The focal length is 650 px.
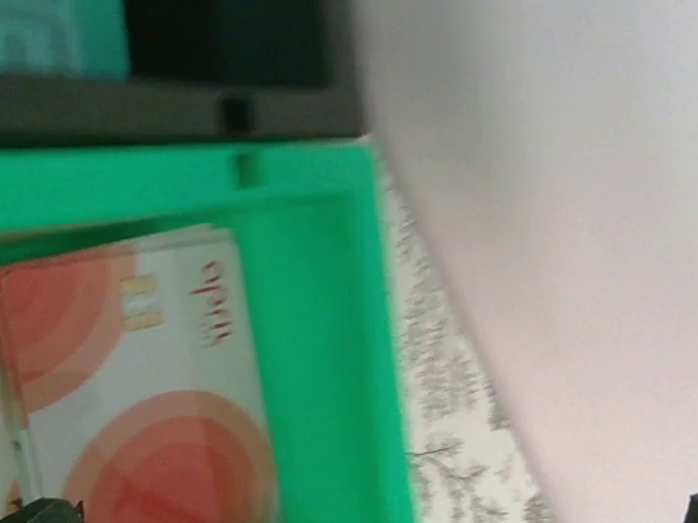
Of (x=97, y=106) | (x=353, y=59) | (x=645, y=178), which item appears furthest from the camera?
(x=645, y=178)

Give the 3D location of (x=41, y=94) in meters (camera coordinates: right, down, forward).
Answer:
(-0.044, -0.024, 0.095)

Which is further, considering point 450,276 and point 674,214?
point 450,276

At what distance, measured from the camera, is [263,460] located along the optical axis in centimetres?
16.4

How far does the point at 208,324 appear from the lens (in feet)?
0.510

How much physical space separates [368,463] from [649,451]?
0.192 metres

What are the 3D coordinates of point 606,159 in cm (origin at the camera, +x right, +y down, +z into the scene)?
(8.5, -3.4, 21.1)

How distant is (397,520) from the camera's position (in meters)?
0.147

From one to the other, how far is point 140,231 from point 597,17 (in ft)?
0.460

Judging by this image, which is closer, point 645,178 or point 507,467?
point 645,178

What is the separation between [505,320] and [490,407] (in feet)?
0.172

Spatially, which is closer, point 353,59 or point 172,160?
point 172,160

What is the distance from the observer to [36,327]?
130mm

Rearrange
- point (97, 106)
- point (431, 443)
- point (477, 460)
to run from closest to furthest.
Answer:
point (97, 106) < point (431, 443) < point (477, 460)

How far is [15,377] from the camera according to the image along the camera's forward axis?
0.127 m

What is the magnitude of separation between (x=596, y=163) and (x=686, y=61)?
4.4 cm

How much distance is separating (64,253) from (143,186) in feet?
0.133

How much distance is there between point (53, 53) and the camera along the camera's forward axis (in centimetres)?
15.0

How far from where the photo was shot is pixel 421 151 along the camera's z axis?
257 mm

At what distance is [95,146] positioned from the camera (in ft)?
0.339

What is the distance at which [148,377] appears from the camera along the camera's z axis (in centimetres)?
14.4

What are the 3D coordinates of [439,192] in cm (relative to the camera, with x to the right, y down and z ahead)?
(3.7, -2.8, 26.3)
